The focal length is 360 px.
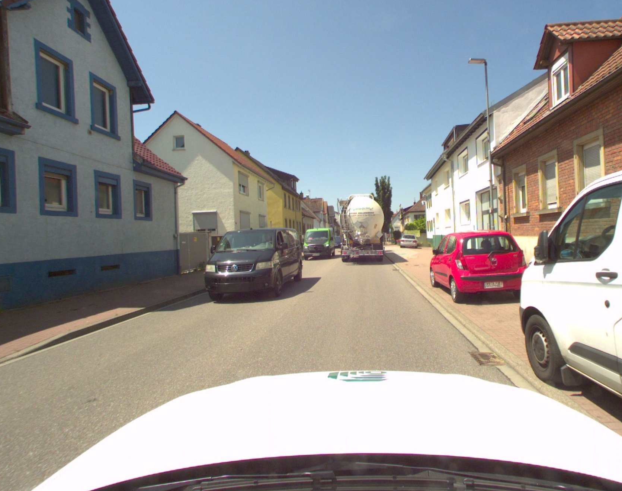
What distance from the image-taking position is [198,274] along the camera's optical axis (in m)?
17.5

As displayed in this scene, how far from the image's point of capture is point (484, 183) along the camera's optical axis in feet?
51.6

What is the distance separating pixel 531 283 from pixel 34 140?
11.8 meters

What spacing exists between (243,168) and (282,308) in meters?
18.8

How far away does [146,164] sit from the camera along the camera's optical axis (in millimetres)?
14234

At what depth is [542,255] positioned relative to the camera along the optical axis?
318cm

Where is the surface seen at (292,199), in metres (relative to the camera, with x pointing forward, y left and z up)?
(43.47, 2.05, 5.49)

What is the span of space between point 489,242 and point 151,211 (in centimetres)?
1274

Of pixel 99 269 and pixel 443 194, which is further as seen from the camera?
pixel 443 194

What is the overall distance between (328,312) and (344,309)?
40cm

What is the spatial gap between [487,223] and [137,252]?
582 inches

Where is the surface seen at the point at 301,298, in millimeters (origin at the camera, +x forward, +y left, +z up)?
(9273, 200, -1317)

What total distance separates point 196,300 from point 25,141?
574cm

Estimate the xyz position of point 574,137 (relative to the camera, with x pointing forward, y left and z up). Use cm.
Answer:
(871, -695, 281)

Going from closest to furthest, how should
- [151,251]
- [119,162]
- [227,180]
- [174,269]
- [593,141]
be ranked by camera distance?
[593,141]
[119,162]
[151,251]
[174,269]
[227,180]

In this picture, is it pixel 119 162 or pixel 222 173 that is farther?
pixel 222 173

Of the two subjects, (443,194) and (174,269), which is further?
(443,194)

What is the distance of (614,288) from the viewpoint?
90.7 inches

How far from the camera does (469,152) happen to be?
18.0m

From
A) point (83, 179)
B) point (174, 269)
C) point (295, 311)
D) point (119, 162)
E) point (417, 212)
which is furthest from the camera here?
point (417, 212)

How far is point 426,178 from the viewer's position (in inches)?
1251

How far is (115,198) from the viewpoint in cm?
1315

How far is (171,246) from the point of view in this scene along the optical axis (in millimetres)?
16589
